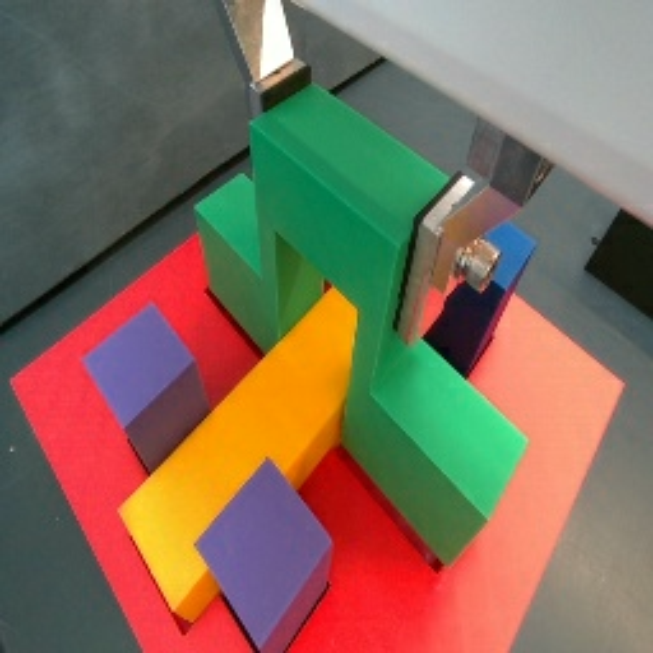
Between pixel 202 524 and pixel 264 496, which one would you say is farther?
pixel 202 524

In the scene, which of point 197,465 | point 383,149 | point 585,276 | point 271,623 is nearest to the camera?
point 271,623

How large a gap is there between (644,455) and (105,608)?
325 millimetres

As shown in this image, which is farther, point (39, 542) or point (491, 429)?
point (39, 542)

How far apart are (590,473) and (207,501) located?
0.762 feet

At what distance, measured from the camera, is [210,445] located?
0.160 metres

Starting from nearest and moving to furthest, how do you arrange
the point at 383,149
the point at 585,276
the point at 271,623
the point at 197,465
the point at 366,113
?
1. the point at 271,623
2. the point at 383,149
3. the point at 197,465
4. the point at 585,276
5. the point at 366,113

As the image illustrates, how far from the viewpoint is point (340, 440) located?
0.193m

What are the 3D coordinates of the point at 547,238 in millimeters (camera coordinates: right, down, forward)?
(195, -58, 339)

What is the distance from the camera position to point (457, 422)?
0.150 metres

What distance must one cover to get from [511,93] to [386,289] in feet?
0.203

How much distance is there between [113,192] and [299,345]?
0.706 feet

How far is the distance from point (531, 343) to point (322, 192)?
0.159 meters

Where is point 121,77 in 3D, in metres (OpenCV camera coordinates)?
(-0.154, -0.147, 0.308)

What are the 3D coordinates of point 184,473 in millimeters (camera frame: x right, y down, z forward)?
(-52, 42, 155)

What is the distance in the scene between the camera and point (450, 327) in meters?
0.199

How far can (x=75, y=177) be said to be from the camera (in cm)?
29.5

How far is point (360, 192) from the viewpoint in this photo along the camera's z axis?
121 millimetres

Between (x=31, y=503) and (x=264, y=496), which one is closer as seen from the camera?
(x=264, y=496)

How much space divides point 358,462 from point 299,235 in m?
0.086

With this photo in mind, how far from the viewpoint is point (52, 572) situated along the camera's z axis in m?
0.212

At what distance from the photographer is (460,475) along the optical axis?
139mm

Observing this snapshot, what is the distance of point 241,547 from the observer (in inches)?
4.66
